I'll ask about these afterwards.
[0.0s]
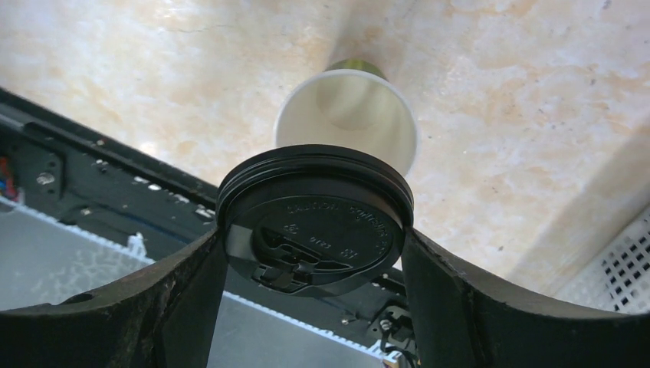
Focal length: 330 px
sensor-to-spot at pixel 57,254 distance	17.5 inches
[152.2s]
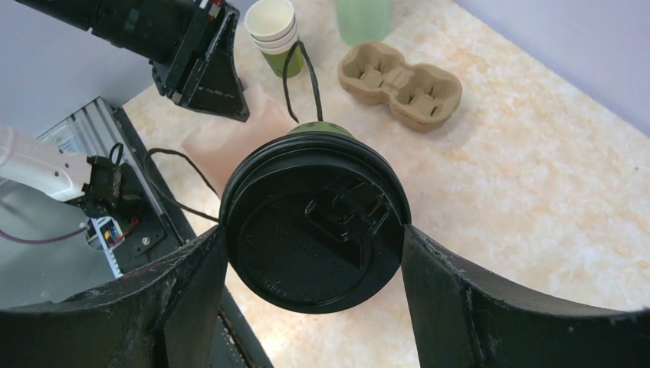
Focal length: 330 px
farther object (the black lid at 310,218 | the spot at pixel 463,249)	the spot at pixel 463,249
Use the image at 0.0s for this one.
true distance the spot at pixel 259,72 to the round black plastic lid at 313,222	8.2 inches
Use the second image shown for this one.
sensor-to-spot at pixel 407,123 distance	22.4 inches
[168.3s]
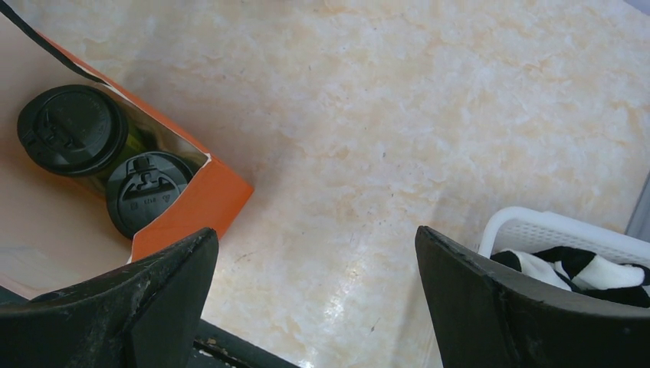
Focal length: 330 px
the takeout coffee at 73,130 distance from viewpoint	12.0 inches
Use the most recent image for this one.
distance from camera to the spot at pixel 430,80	18.6 inches
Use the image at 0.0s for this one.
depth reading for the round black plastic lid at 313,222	5.0 inches
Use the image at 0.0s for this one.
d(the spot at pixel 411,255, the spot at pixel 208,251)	2.9 inches
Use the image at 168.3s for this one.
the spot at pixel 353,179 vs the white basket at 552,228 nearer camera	the white basket at 552,228
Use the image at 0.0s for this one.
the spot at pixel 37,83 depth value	12.7 inches
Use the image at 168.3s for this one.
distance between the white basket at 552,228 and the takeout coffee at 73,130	19.9 inches
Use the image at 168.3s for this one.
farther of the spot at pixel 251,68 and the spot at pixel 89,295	the spot at pixel 251,68
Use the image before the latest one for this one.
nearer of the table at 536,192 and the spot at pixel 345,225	the spot at pixel 345,225
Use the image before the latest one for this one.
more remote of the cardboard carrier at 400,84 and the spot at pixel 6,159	the cardboard carrier at 400,84
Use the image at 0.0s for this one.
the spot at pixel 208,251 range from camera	4.4 inches
